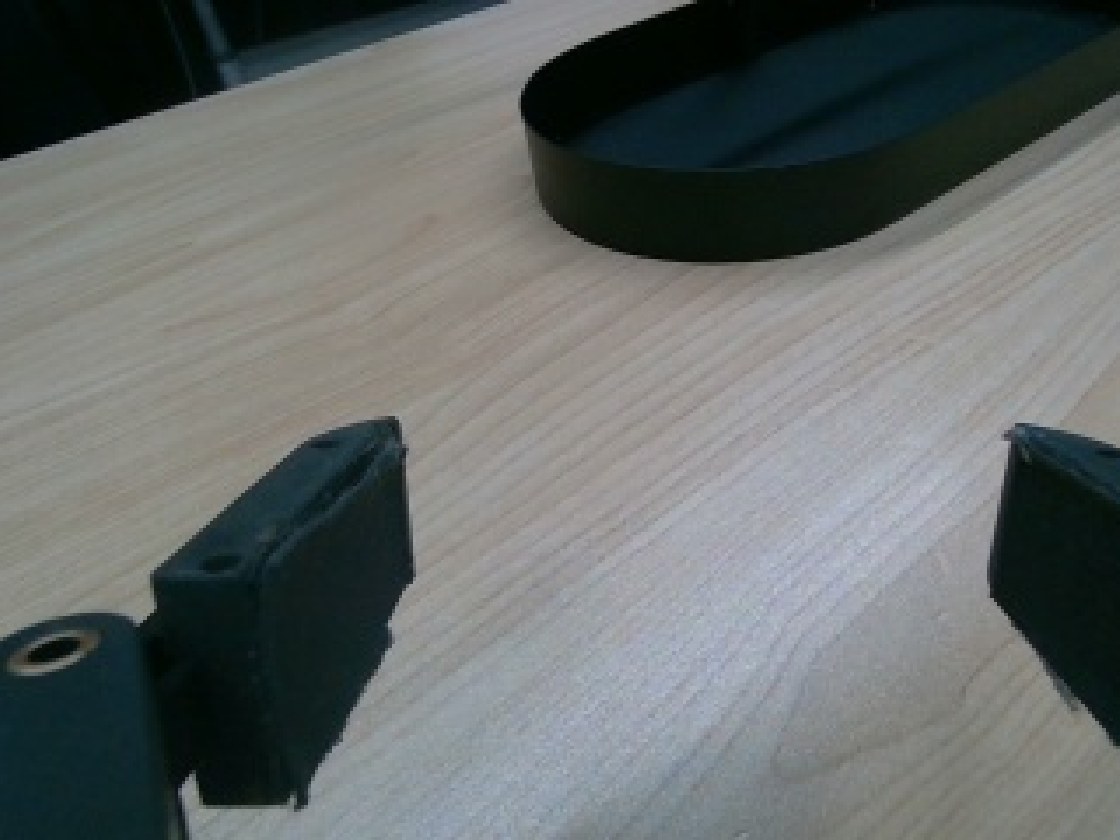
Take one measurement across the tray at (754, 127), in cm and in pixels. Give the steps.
Physical size ≈ 19.1 cm
Edge pixels: (530, 131), (1048, 131)
Apparent size = 1048 - 530 = 518 px
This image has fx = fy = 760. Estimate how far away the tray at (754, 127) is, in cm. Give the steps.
Depth = focal length × physical size / apparent size = 760 × 19.1 / 518 = 28.0 cm
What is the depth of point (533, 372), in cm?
20.7
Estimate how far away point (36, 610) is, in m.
0.163
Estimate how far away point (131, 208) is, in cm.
31.3
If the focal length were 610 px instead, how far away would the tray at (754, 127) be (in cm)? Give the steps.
Depth = focal length × physical size / apparent size = 610 × 19.1 / 518 = 22.5 cm
